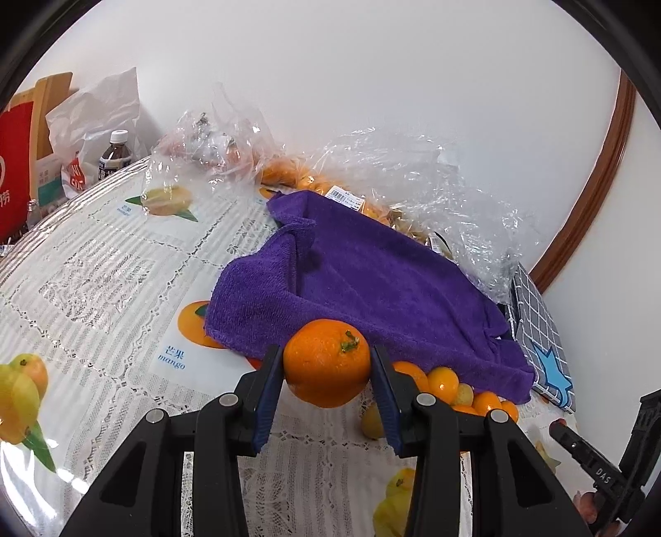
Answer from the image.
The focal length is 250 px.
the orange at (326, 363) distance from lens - 102 millimetres.
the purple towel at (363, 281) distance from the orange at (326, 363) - 177 millimetres.
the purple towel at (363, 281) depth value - 270 millimetres.
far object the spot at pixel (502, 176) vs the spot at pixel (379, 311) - The spot at pixel (502, 176).
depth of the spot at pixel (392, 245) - 346 millimetres.
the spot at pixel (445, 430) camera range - 61 millimetres.
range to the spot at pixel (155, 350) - 120 millimetres.
